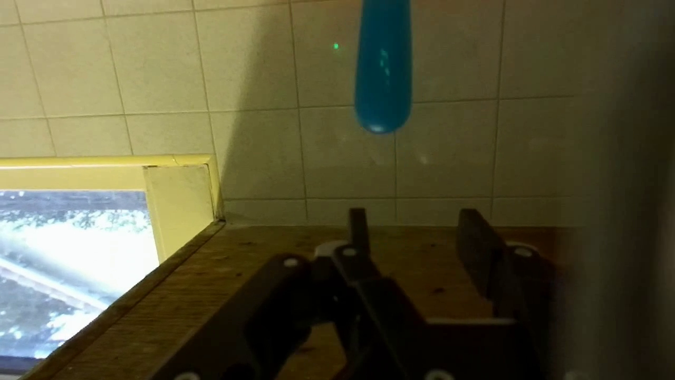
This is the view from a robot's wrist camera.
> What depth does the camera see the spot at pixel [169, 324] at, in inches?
Its depth is about 11.7 inches.
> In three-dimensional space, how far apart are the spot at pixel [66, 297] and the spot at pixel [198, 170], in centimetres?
Roughly 36.3 centimetres.
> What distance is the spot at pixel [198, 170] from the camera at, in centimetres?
I'd say 49.1 centimetres.
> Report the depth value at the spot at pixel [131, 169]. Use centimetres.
Somewhere near 51.9 centimetres.
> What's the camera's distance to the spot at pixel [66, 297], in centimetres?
Looks like 63.4 centimetres.
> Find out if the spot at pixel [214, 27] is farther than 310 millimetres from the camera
yes
